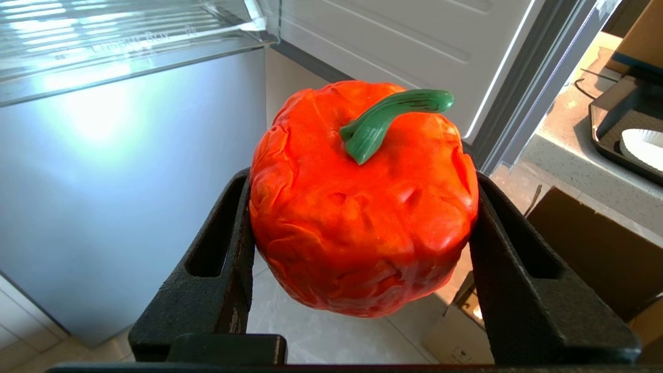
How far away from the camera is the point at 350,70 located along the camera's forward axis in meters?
0.515

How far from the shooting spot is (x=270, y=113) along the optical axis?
0.868 meters

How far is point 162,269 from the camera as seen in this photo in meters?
0.919

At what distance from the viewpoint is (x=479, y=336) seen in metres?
0.803

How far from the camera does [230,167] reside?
87.3cm

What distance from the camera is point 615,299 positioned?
1.018m

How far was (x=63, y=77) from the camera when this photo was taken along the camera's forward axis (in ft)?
1.683
